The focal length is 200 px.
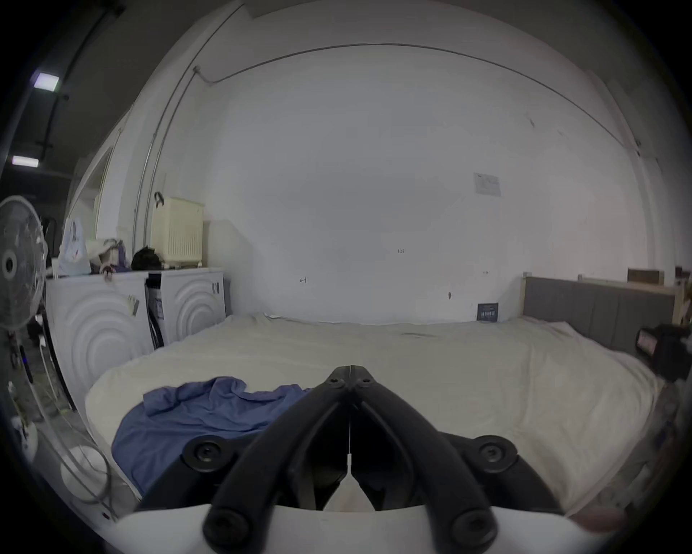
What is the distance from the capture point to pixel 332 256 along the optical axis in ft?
4.396

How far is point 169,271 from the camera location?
32.55 inches

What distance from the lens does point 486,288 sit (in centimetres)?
120.5

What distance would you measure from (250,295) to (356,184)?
111.1cm

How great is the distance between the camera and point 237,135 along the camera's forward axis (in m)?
1.397

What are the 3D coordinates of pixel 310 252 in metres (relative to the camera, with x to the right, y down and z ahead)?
(-0.241, -0.171, 1.359)

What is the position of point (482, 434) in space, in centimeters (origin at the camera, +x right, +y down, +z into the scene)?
(30.2, 34.7, 29.9)

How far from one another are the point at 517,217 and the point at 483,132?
29.21 inches

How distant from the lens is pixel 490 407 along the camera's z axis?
380 mm

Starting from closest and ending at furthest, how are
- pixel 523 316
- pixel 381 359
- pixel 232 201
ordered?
1. pixel 381 359
2. pixel 523 316
3. pixel 232 201

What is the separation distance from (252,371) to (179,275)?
0.762 meters

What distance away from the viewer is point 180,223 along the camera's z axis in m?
1.093

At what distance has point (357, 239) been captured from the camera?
4.305ft

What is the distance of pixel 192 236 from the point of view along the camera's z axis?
1.228 metres

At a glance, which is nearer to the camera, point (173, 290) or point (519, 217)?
point (173, 290)

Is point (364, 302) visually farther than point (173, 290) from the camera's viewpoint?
Yes

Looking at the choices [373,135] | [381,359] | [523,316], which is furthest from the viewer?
[373,135]

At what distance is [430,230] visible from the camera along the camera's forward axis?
124.6cm

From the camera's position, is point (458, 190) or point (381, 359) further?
point (458, 190)

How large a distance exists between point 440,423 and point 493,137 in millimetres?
1921

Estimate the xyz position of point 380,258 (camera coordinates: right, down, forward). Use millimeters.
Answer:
(220, -126, 1297)

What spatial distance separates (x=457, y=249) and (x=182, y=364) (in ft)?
5.177

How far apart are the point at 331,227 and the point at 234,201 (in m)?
0.849
